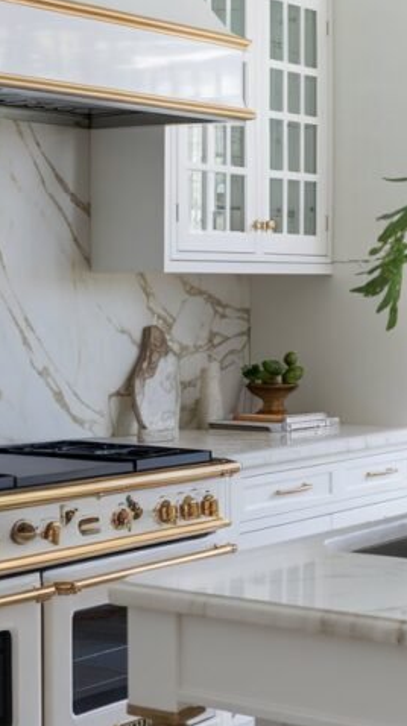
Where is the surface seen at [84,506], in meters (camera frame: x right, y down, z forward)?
(-0.30, 0.36, 3.81)

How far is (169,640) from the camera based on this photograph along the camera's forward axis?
2.36 metres

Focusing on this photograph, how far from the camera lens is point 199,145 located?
4733mm

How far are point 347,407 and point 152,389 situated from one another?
2.73ft

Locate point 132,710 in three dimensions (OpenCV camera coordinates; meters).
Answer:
(-0.11, 0.55, 2.41)

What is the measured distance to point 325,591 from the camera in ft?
7.55

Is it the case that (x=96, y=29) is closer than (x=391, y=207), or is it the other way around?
(x=96, y=29)

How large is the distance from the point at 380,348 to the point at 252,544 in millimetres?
1094

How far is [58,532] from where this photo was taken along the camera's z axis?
372cm

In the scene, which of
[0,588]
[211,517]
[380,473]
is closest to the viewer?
[0,588]

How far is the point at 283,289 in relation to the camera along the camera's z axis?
219 inches

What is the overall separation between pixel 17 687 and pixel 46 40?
157 centimetres

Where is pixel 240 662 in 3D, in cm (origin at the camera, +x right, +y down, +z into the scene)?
(6, 45, 230)

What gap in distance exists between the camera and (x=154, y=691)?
2.39 meters

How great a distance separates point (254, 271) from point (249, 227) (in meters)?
0.15

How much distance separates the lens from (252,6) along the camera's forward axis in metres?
4.97

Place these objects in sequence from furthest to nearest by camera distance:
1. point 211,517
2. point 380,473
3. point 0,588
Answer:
point 380,473 > point 211,517 > point 0,588

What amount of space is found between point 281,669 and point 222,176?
2.80m

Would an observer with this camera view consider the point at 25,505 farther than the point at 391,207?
No

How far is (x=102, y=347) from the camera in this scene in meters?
4.83

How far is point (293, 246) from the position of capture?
522 centimetres

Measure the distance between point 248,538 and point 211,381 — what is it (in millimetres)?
854

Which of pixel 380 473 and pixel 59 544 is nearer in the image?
pixel 59 544
